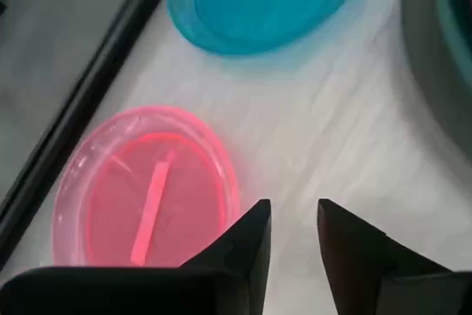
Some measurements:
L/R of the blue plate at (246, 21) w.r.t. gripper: Left
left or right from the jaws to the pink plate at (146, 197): Left
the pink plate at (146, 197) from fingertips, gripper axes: Left 10.0 centimetres; down 4.3 centimetres; forward 9.2 centimetres
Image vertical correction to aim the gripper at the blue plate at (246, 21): Up
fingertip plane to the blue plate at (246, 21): 14.3 centimetres
